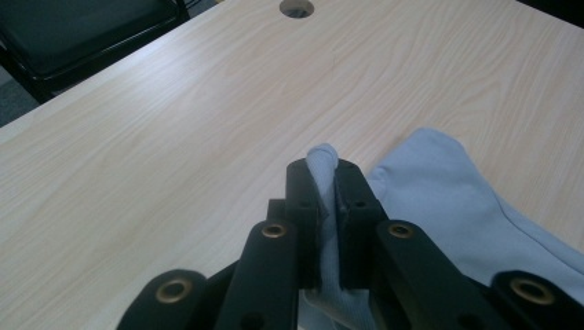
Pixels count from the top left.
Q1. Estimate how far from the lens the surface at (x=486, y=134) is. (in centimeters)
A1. 32.4 centimeters.

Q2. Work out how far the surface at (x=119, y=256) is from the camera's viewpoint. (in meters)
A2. 0.243 meters.

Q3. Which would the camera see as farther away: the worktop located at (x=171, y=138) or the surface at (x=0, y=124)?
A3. The surface at (x=0, y=124).

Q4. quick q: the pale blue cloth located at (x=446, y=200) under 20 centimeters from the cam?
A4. No.

